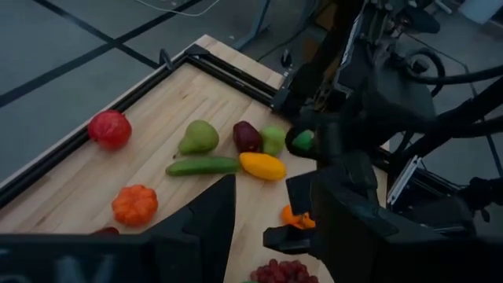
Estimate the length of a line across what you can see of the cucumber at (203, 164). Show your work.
Real size ≈ 16.2 cm
Endpoints: (166, 167), (238, 163)
Apparent size = √((238 − 166)² + (167 − 163)²) = 72 px
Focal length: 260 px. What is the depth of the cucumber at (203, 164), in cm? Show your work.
Depth = focal length × real size ÷ apparent size = 260 × 16.2 ÷ 72 = 58.5 cm
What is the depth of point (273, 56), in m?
2.460
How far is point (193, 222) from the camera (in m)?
0.065
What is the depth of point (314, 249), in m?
0.241
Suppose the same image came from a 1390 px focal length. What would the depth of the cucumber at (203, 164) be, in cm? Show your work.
Depth = focal length × real size ÷ apparent size = 1390 × 16.2 ÷ 72 = 312.8 cm
